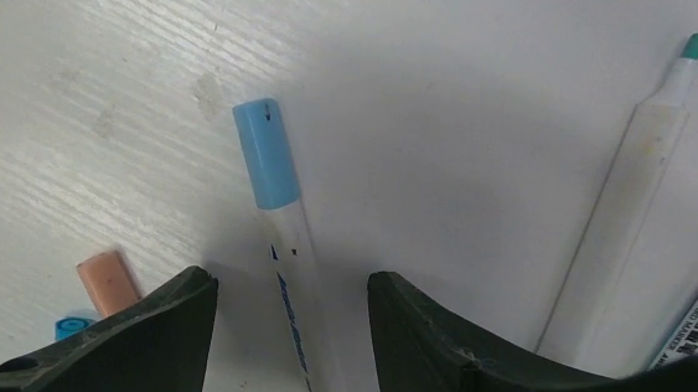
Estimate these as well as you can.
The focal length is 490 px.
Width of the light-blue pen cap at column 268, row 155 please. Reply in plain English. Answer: From the image, the width of the light-blue pen cap at column 268, row 155 is estimated at 13 mm.
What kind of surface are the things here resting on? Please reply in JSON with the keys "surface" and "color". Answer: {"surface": "flat tabletop-like surface", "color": "whitish"}
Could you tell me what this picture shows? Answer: Two dark gripper fingers are on either side of a slim white pen-like object with a blue cap, with another white pen-like object to the right and small peach and blue pieces at the lower left.
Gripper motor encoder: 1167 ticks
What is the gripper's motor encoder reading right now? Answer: 1167 ticks
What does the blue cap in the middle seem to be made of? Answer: Plastic, by the look of it
